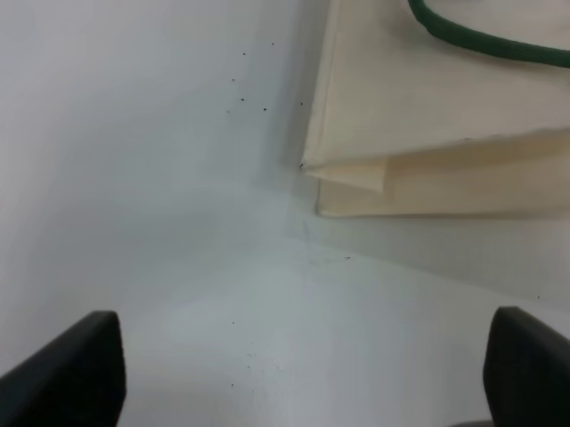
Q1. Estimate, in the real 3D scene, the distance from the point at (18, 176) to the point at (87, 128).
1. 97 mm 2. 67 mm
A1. 2

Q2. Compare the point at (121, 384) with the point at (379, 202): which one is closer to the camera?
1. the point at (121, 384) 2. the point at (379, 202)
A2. 1

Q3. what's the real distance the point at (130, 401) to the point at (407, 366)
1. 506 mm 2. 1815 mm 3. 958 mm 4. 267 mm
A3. 4

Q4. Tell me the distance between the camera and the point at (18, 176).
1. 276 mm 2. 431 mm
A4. 2

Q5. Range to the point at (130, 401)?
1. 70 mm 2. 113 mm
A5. 2

